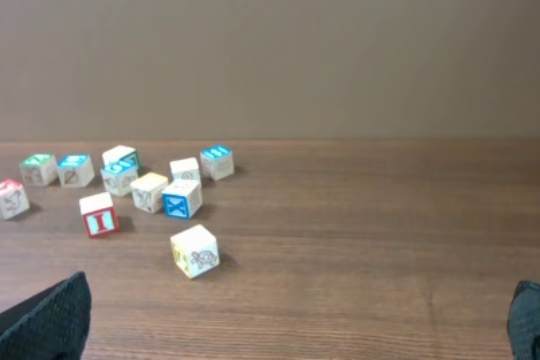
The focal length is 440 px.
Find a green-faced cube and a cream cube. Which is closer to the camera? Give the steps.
Green-faced cube: pixel (39, 173), depth ≈ 53.3 cm
Cream cube: pixel (149, 184), depth ≈ 47.2 cm
Compare the depths: 47.2 < 53.3
Answer: cream cube
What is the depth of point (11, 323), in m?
0.071
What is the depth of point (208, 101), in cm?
63.3
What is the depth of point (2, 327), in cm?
6.9
